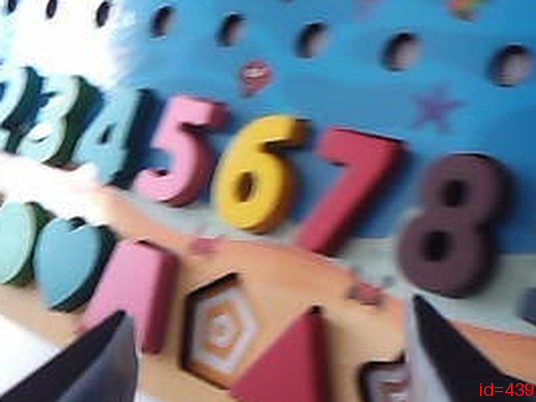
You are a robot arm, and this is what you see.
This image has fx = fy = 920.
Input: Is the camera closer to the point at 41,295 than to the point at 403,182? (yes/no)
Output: no
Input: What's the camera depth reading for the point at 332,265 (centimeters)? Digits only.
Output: 27.3
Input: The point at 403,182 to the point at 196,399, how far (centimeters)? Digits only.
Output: 9.7
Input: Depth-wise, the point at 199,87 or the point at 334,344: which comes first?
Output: point at 334,344
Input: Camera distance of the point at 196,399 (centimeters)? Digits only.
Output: 29.6
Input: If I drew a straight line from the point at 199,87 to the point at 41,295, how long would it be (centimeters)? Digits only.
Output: 10.3
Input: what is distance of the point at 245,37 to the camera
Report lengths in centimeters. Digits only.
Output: 32.2
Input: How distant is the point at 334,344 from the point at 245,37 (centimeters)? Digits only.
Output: 11.7
